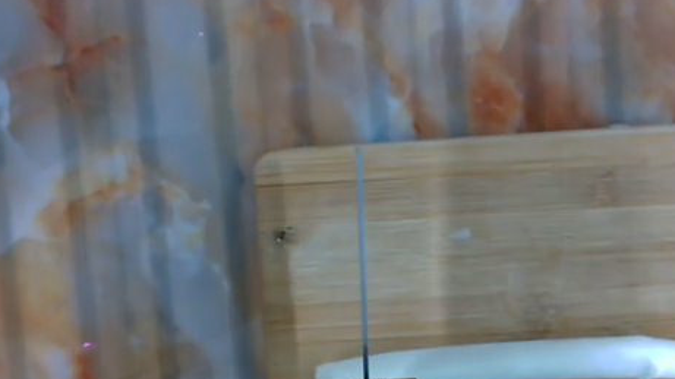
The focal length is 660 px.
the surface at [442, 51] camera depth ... 342 millimeters
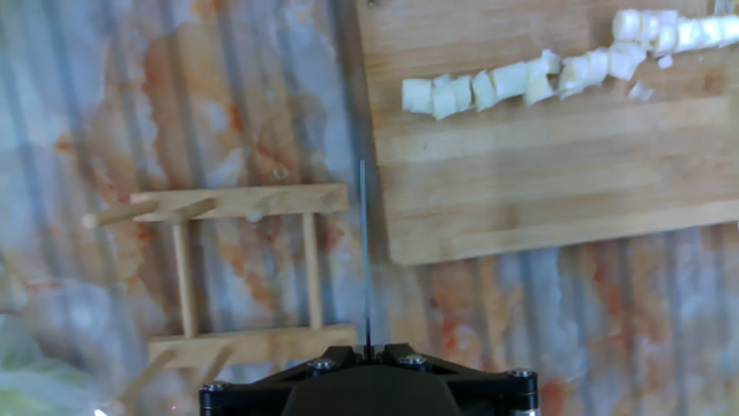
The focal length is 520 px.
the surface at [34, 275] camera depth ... 401 millimeters
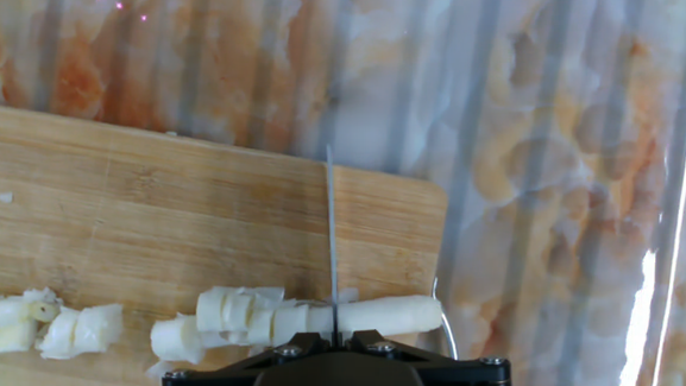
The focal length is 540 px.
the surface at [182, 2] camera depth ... 303 millimeters
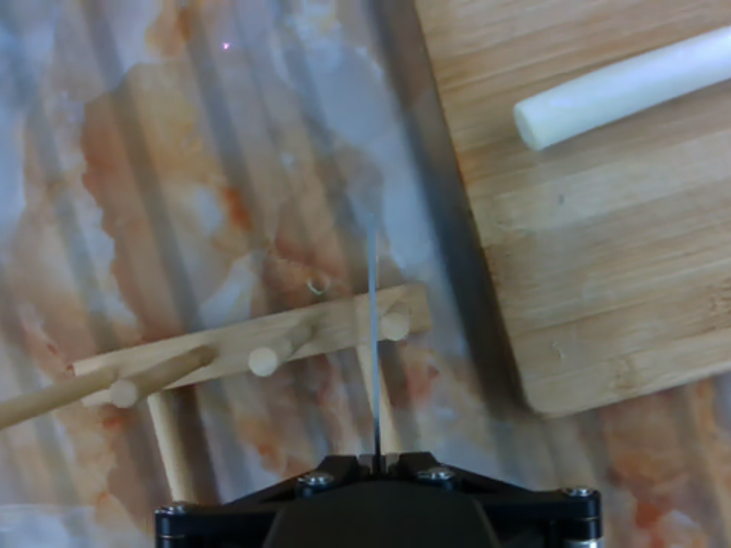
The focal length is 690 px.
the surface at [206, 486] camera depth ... 320 millimeters
